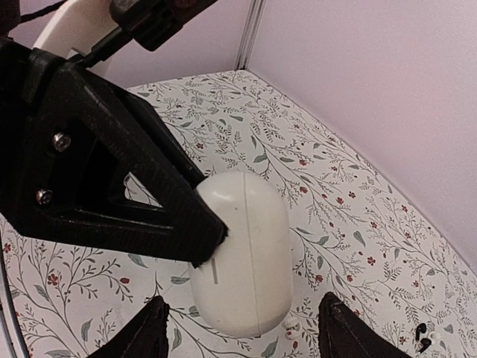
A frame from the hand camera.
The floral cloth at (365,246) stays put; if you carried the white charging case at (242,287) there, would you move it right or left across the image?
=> right
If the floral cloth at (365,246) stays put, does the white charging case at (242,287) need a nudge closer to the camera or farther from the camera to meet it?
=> farther
